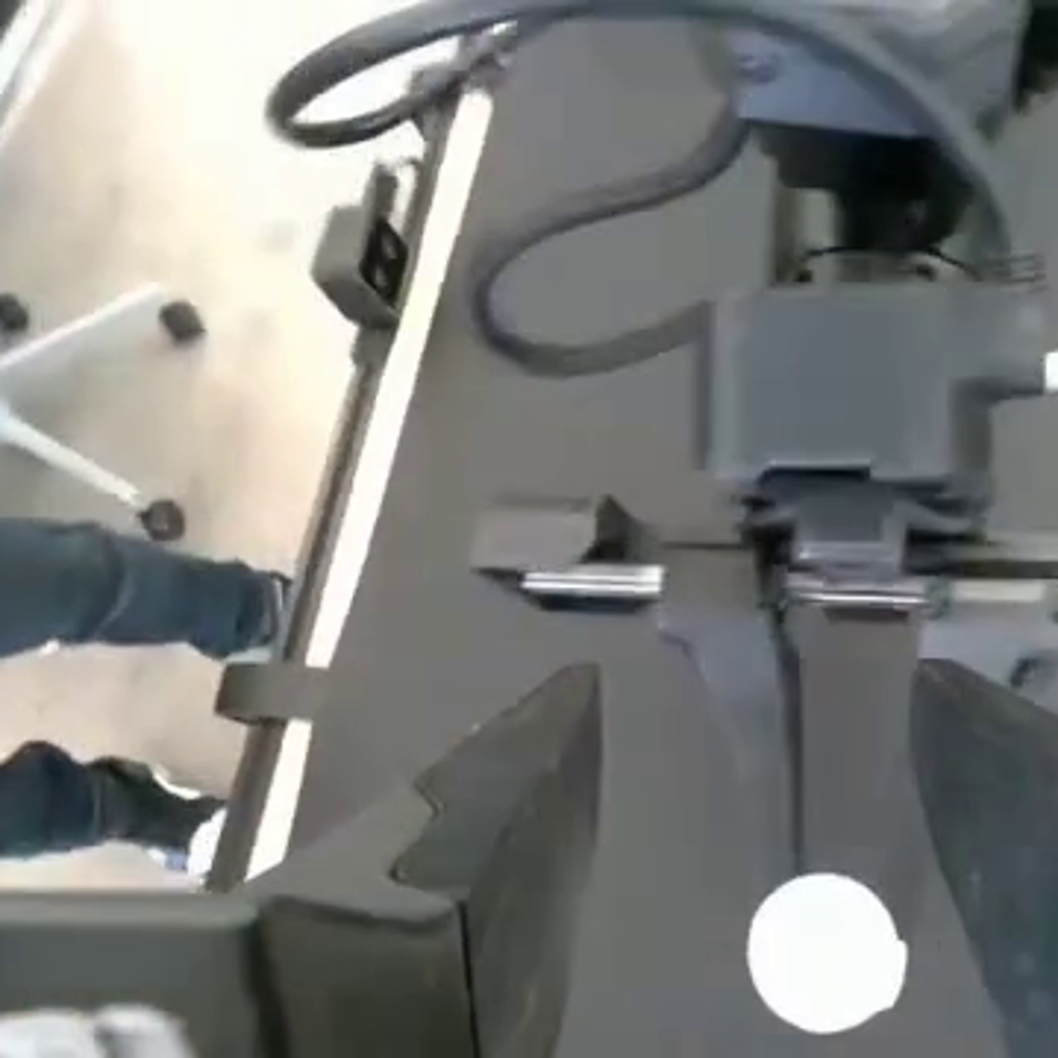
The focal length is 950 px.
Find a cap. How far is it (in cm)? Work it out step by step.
Pixel: (827, 950)
Opposite edges: (757, 987), (891, 920)
Size in the image = √((891 - 757)² + (987 - 920)²) = 150 px
Actual size ≈ 2.8 cm
Depth = focal length × actual size / size in the image = 950 × 2.8 / 150 = 17.7 cm
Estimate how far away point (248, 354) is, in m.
1.53
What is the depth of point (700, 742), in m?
0.40
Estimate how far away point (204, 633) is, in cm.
112.3
